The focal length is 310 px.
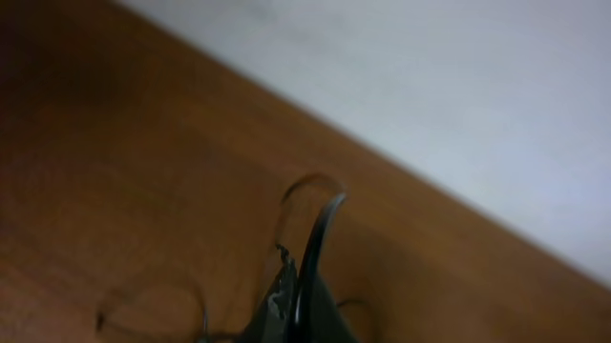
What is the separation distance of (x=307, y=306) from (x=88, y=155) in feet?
1.522

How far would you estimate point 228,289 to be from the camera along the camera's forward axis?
0.394 m

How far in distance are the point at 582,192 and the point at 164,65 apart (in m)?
0.703

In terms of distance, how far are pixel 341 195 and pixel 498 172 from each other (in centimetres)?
25.7

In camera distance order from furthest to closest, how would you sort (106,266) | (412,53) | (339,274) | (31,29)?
1. (31,29)
2. (339,274)
3. (412,53)
4. (106,266)

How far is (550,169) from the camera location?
0.457 meters

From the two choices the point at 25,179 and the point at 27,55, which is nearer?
the point at 25,179

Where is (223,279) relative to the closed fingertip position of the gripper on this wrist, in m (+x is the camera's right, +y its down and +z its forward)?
(-0.105, 0.105, 0.303)

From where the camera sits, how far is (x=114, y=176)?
417mm

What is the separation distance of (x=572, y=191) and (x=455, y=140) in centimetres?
19.0

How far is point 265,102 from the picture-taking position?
56.5 cm

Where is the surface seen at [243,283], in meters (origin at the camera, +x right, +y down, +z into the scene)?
(-0.081, 0.145, 0.403)

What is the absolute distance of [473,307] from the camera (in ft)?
1.619

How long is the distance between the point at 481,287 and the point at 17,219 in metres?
0.666

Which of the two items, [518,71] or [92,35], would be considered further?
[92,35]

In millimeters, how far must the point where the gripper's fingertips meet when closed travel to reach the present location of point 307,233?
375

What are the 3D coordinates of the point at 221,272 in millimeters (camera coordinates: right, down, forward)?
(-109, 131, 401)

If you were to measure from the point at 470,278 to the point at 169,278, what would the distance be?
0.468 m

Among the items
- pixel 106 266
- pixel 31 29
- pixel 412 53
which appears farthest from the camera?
pixel 31 29

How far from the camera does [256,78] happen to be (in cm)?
55.9

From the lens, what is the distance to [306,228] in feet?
1.541

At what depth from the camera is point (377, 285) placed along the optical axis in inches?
18.14

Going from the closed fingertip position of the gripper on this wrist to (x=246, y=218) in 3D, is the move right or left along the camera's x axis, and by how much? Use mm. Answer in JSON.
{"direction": "left", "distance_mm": 85}

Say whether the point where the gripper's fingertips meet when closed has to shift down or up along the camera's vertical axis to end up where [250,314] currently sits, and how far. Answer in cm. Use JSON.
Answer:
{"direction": "down", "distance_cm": 14.6}

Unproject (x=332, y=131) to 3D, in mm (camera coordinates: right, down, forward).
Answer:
(49, -75, 580)

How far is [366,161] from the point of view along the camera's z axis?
0.571m
